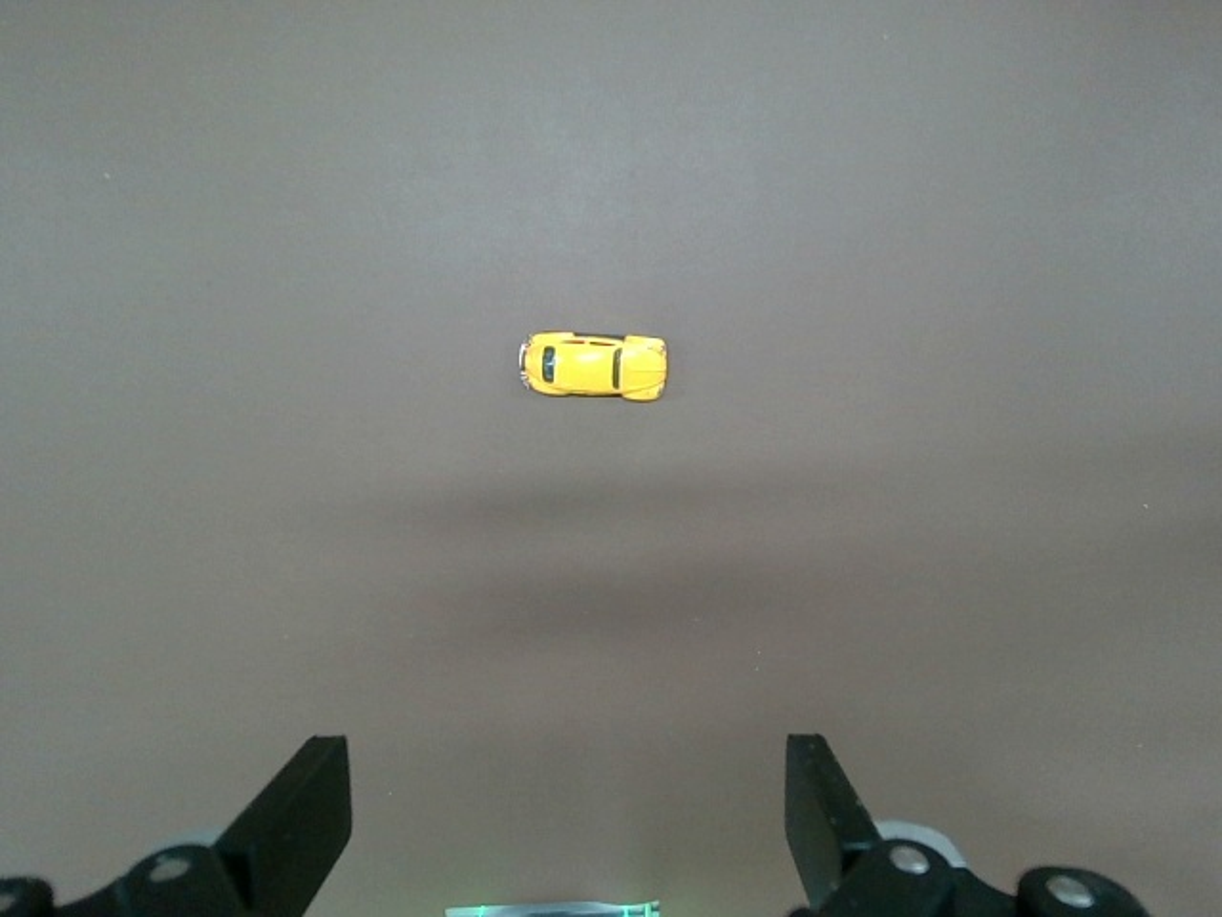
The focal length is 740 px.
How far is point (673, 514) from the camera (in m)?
0.595
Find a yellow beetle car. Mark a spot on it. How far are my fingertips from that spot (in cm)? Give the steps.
Where the fingertips would meet: pixel (570, 746), depth ≈ 16.4 cm
Yellow beetle car: pixel (558, 362), depth ≈ 53.6 cm
Ahead = object depth − fingertip depth = 53.6 − 16.4 = 37.2 cm
Right of the fingertips ≈ -3.2 cm
Down from the fingertips ≈ -13.8 cm
Total distance = √(ahead² + right² + down²) = √(37.2² + (-3.2)² + (-13.8)²) = 39.8 cm
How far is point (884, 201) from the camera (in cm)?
54.6
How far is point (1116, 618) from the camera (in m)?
0.626
